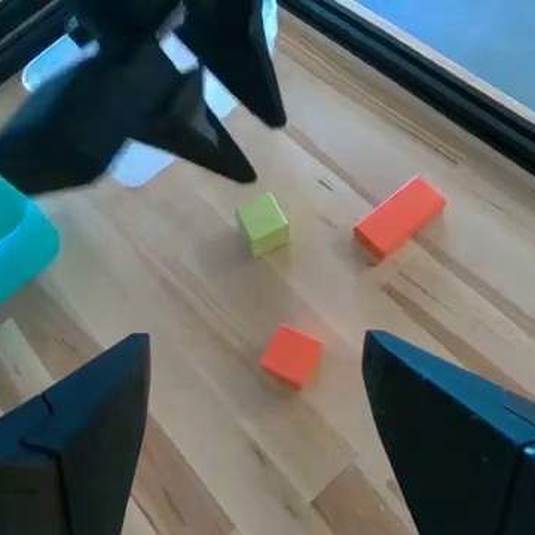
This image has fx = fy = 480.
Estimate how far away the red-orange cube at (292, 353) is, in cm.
29.9
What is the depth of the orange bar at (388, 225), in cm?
34.5
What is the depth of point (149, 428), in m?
0.34
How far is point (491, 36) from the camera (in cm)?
139.8
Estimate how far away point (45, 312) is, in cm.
38.7
